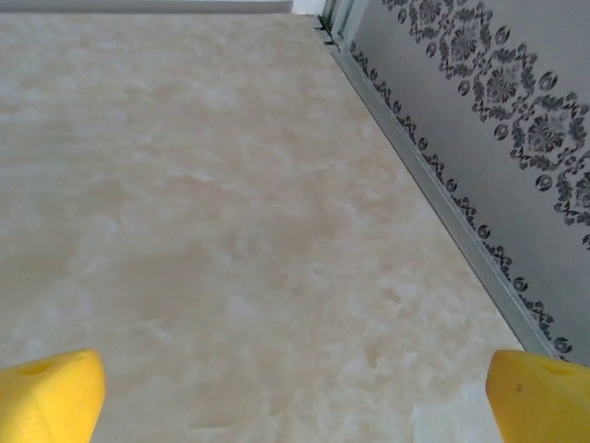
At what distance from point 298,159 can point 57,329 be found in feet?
0.705

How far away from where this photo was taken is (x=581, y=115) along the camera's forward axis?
286mm

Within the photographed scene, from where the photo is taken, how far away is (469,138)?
14.99 inches

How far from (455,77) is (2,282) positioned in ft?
1.336

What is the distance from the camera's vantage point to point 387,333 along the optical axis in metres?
0.266

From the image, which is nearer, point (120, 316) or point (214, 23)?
point (120, 316)

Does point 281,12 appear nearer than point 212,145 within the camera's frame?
No

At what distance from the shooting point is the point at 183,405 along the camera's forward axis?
21.3cm

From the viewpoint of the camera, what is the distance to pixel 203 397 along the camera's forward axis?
21.8 cm

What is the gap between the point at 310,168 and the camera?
33.4 centimetres

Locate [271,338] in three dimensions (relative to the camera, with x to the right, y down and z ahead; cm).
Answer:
(-1.5, 7.4, 24.6)

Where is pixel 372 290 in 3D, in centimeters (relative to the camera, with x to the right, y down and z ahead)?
(5.6, 5.0, 28.3)

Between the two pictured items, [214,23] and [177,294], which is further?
[214,23]

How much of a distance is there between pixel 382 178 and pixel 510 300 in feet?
0.478

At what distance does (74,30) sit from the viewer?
35.8cm

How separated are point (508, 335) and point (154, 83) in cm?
35.7

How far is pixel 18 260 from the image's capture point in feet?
0.769

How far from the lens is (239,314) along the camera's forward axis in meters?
0.249

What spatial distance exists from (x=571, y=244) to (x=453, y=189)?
0.390 feet

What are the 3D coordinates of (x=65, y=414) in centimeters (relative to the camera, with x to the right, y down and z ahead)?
(-4.7, 4.0, 7.9)

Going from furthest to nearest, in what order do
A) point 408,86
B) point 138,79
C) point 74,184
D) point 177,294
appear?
point 408,86 > point 138,79 > point 74,184 > point 177,294

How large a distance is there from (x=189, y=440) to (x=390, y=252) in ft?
0.621

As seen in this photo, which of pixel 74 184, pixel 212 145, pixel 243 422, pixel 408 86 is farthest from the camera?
pixel 408 86
